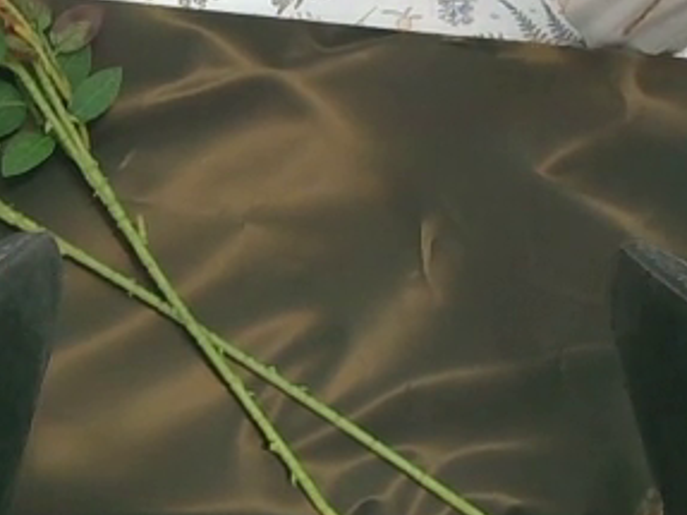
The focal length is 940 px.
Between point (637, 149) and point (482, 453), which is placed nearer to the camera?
point (482, 453)

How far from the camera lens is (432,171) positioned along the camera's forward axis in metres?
0.505

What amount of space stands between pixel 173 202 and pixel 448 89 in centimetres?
16.4

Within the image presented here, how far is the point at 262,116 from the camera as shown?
0.484 metres

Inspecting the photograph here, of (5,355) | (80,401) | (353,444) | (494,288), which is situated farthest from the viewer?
(494,288)

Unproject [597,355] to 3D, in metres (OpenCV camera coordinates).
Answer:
(0.137, 0.052, 0.517)

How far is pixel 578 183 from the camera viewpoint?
524 millimetres

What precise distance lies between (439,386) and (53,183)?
0.217 meters

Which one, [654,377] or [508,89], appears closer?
[654,377]

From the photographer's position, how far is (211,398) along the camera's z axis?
0.457 metres

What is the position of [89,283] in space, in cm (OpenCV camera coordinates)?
(-12.0, 1.2, 44.9)

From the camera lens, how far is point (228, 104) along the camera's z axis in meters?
0.480

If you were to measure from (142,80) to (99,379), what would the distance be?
148 mm

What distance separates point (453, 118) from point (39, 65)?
8.59 inches

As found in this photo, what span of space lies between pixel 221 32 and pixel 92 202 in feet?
0.367

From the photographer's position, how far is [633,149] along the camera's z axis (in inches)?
20.97

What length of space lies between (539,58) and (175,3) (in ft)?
0.674

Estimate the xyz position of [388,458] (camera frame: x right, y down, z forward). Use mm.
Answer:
(22, 98, 477)

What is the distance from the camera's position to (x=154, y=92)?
46.9 centimetres

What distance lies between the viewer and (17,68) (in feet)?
1.429

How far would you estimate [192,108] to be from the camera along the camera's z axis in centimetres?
47.4

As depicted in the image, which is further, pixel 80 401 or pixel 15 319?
pixel 80 401

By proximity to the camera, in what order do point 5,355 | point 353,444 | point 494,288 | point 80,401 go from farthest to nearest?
1. point 494,288
2. point 353,444
3. point 80,401
4. point 5,355
